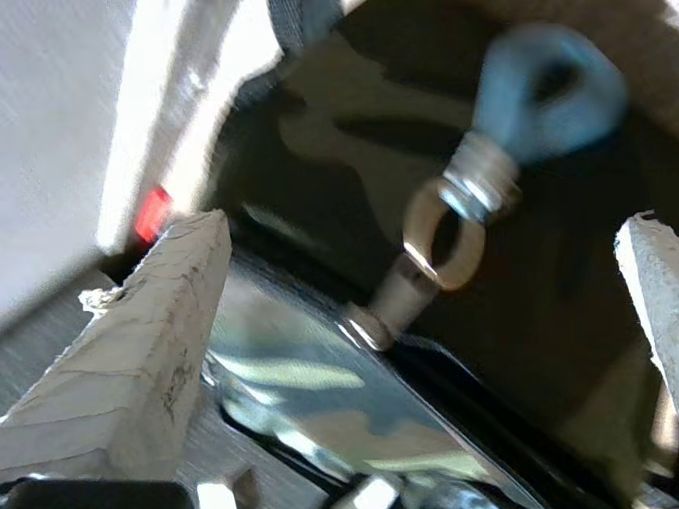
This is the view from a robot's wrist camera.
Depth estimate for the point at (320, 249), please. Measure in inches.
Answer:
7.6
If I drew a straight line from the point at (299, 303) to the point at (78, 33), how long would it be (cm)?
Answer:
26.4
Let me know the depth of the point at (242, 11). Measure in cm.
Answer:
38.5
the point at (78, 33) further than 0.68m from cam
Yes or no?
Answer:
No.
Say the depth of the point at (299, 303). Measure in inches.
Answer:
6.9
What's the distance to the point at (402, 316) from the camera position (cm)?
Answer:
17.1
